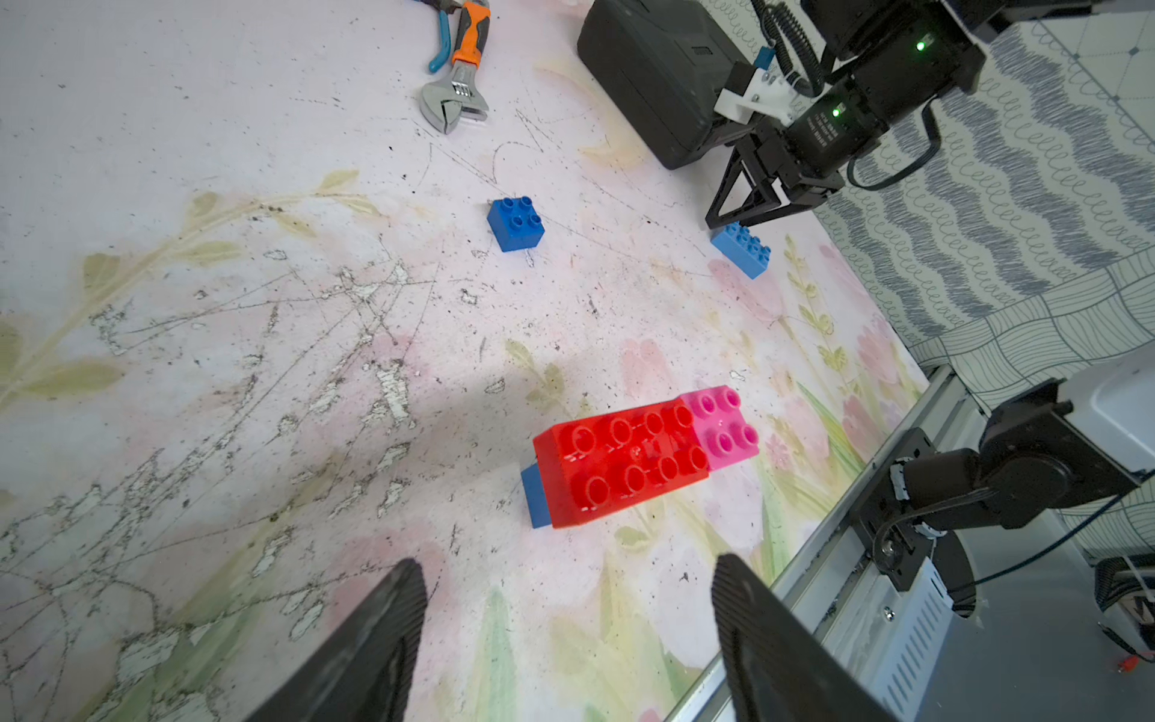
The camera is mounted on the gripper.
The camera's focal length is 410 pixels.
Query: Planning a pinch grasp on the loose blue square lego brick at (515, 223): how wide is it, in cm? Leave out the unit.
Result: 3.8
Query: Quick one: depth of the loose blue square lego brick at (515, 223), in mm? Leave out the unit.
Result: 302
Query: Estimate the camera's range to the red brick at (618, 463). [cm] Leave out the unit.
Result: 14.7
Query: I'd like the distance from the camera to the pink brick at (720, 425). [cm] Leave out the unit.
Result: 17.5
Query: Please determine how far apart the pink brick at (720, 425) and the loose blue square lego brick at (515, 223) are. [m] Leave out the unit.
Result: 0.203
